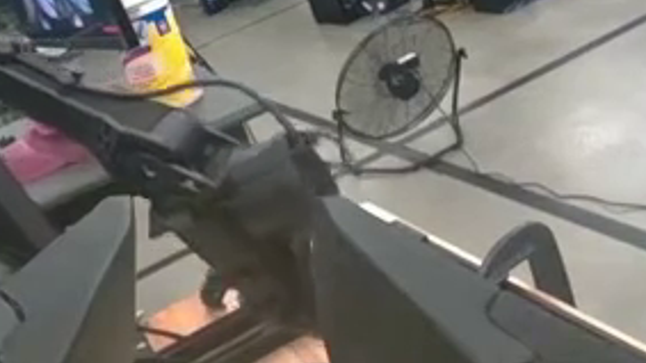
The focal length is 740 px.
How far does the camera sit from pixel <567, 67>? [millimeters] Roughly 3545 millimeters.
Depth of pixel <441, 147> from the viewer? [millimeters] Roughly 3200 millimeters.
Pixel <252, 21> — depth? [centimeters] Roughly 602.8 centimeters.
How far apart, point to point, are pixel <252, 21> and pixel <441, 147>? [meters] Roughly 3.235 meters.
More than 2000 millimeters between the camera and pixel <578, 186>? Yes.
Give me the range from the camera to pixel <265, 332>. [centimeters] Roughly 80.6 centimeters.
